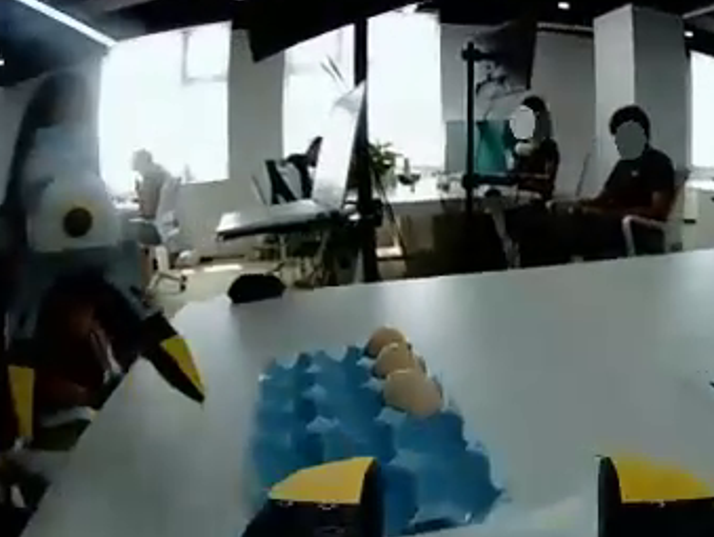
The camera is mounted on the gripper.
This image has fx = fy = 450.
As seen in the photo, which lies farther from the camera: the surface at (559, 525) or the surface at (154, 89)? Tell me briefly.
The farther one is the surface at (154, 89).
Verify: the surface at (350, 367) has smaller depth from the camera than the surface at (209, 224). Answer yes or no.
yes
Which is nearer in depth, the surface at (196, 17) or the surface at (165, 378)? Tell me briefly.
The surface at (165, 378) is closer.
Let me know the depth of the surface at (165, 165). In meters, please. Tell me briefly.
Somewhere near 4.70 m.
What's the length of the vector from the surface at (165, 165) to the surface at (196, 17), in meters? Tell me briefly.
approx 1.68 m
